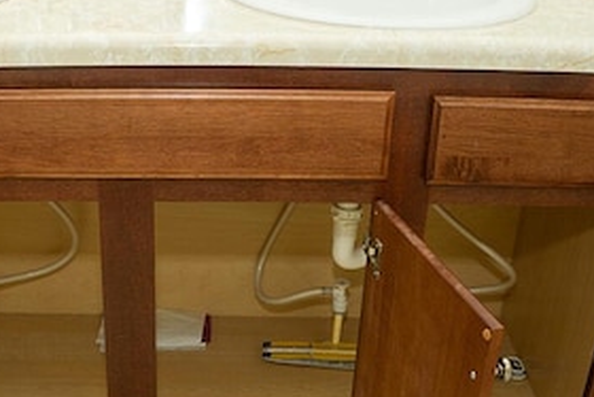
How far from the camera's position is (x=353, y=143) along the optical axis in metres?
1.29

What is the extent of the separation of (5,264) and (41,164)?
0.70 meters

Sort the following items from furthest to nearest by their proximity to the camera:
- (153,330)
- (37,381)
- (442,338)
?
(37,381) → (153,330) → (442,338)

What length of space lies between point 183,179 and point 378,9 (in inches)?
18.5

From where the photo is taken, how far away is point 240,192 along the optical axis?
4.26 ft

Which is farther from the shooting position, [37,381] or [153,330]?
[37,381]

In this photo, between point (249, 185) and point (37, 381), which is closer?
point (249, 185)

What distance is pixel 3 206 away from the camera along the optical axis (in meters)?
1.84

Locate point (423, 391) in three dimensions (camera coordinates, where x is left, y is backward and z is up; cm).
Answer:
(-15, -121, -24)

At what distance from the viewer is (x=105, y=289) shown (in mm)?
1349

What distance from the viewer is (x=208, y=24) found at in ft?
4.17

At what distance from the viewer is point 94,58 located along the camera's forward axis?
1.21 metres

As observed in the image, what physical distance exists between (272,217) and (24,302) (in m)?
0.54

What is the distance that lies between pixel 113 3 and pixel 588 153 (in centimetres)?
66

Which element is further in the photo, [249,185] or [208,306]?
[208,306]

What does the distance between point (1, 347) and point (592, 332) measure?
1063mm

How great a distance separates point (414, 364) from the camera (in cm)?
123

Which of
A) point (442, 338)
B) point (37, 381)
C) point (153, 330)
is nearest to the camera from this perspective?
point (442, 338)

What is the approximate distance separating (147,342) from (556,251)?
0.72 m

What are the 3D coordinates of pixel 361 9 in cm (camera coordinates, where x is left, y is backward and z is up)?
(-10, -155, 29)

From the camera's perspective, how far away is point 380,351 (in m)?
1.33

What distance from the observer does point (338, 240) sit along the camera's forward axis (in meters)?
1.51

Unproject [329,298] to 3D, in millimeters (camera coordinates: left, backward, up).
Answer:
(-64, -1971, -200)
